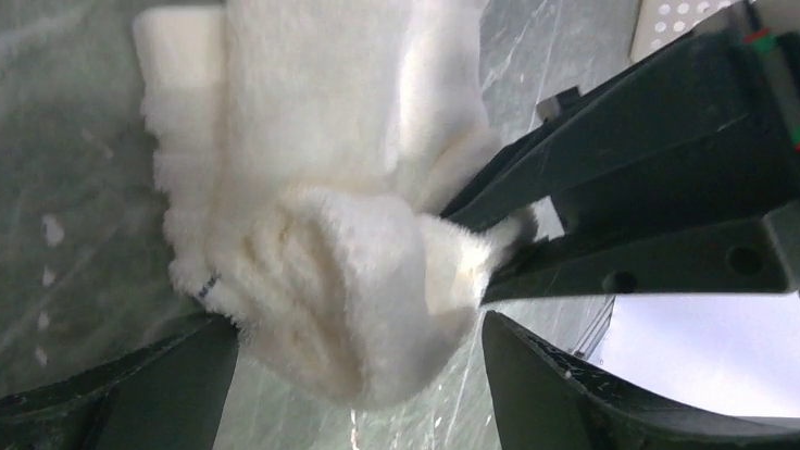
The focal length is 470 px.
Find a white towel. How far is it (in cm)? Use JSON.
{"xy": [315, 113], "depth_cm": 11.3}
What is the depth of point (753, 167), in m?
0.117
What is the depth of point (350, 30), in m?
0.107
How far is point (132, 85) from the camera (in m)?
0.111
